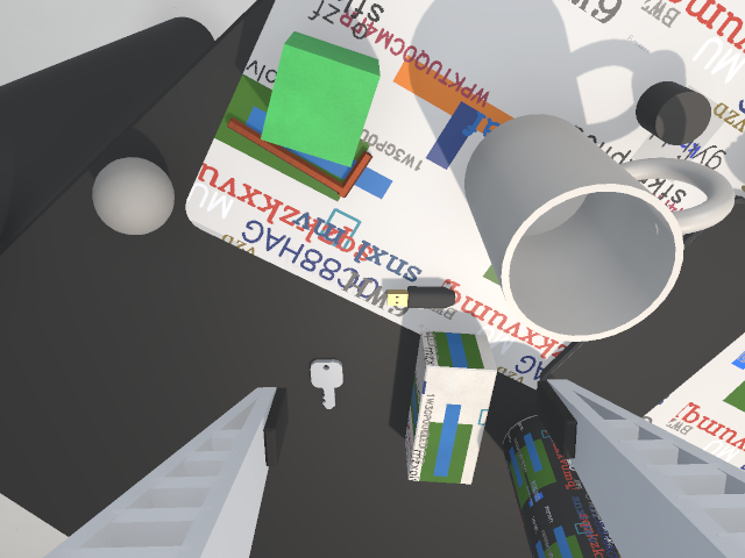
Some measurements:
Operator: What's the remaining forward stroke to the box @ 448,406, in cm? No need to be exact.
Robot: Around 20 cm forward.
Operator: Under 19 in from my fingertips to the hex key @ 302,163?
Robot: yes
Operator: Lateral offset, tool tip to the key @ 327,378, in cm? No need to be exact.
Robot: Around 3 cm left.
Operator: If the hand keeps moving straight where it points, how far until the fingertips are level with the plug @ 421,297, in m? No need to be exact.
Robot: About 0.21 m.
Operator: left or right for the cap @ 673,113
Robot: Right!
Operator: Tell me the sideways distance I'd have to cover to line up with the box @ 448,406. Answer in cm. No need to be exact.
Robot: Looks like 4 cm right.
